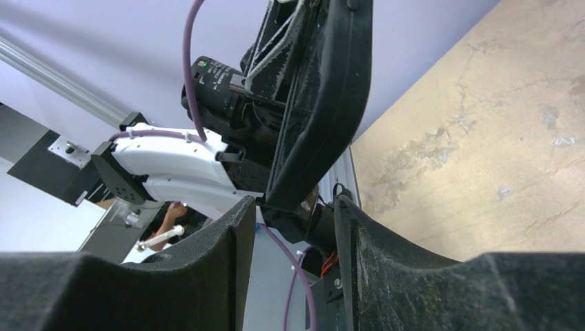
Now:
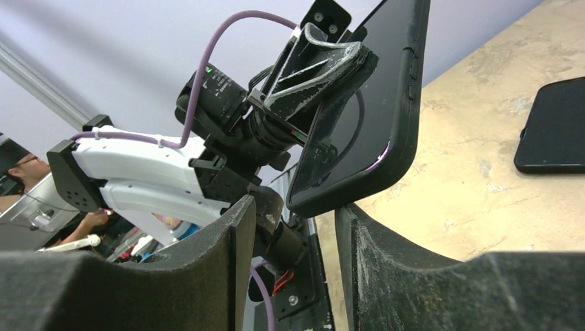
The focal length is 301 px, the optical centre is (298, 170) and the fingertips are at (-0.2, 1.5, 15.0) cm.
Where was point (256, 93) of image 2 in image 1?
[237, 79]
